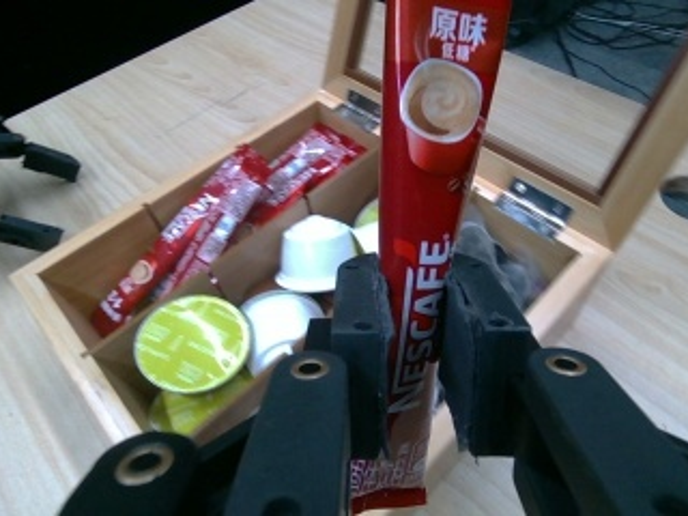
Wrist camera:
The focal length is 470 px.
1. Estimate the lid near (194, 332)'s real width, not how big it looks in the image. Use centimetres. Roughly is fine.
5 centimetres.
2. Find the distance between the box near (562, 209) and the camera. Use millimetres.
249 millimetres.
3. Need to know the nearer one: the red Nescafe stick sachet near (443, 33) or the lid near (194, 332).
The red Nescafe stick sachet.
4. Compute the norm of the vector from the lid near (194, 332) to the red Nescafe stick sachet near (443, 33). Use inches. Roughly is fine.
8 inches.
